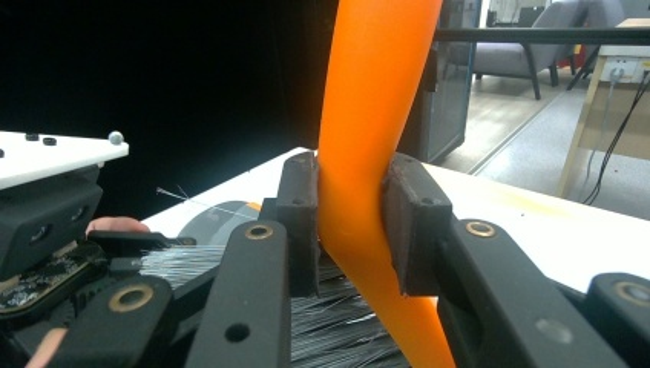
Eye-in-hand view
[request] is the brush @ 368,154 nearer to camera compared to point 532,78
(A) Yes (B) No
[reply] A
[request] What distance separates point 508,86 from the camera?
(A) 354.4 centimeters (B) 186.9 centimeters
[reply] A
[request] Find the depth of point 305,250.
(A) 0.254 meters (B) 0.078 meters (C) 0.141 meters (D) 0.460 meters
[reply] B
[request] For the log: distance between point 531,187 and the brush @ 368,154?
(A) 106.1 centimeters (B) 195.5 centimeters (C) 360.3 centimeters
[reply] B
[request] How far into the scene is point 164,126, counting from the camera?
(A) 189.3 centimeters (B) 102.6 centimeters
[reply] B
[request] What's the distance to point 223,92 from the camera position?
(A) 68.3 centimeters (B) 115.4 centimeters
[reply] B
